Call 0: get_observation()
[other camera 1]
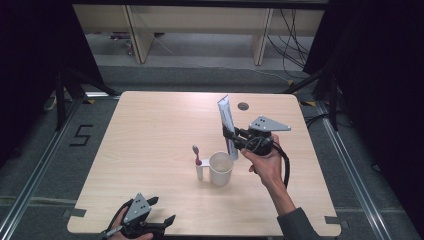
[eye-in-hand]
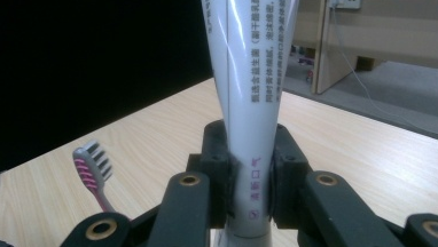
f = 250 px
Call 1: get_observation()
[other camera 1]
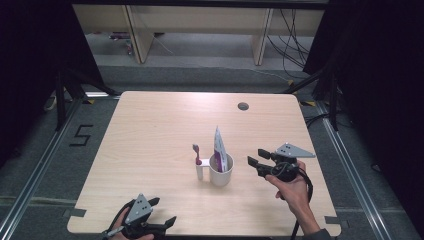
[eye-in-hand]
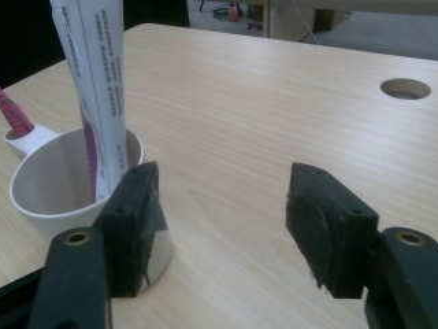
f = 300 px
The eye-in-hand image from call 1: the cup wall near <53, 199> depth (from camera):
0.188 m
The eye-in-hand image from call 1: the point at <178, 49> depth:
0.518 m
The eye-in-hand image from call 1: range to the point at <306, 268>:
0.209 m
